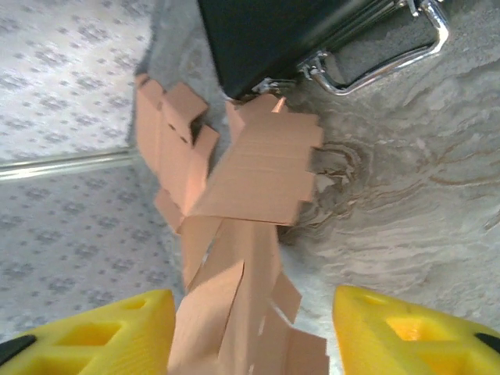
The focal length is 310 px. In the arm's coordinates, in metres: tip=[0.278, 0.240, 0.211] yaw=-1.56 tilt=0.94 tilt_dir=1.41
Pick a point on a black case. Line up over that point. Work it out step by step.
Black case: pixel (264, 41)
Going straight down, the gripper lands at: (488, 183)
Error right in the picture ≈ -0.155 m
Error up in the picture ≈ 0.105 m
Picture right, in the arm's axes = (cos(yaw), sin(yaw)) = (cos(-1.56), sin(-1.56)) = (0.011, -1.000)
Picture up, in the arm's axes = (-sin(yaw), cos(yaw)) = (1.000, 0.011)
Move = error right × picture right + error up × picture up = -0.155 × (0.011, -1.000) + 0.105 × (1.000, 0.011) = (0.103, 0.156) m
Goal = tip + move = (0.278, 0.240) + (0.103, 0.156) = (0.381, 0.396) m
Distance to move = √(0.103² + 0.156²) = 0.187 m
Lined up before the move (within 0.02 m)? 0.187 ≥ 0.02, so no
